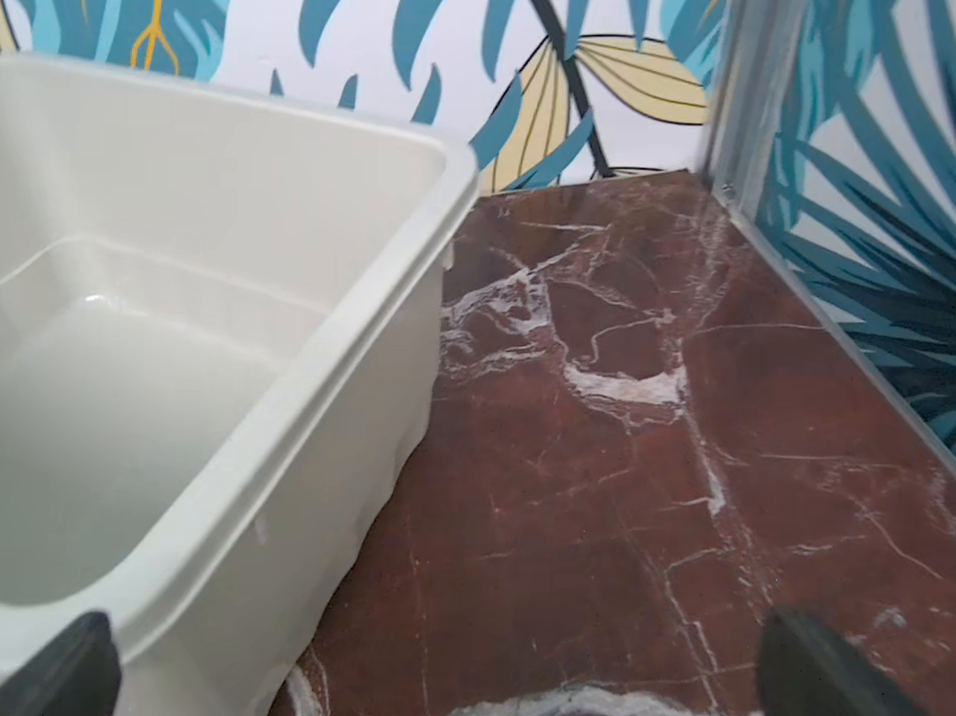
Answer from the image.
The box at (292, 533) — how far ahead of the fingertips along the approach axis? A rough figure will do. 9 cm
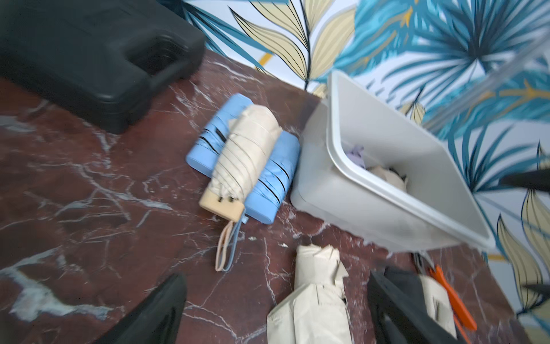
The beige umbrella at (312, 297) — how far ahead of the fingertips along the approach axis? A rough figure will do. 8 cm
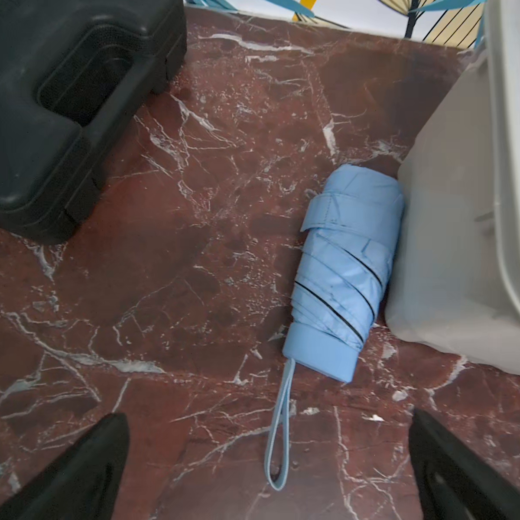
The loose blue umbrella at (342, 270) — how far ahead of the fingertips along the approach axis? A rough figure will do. 13 cm
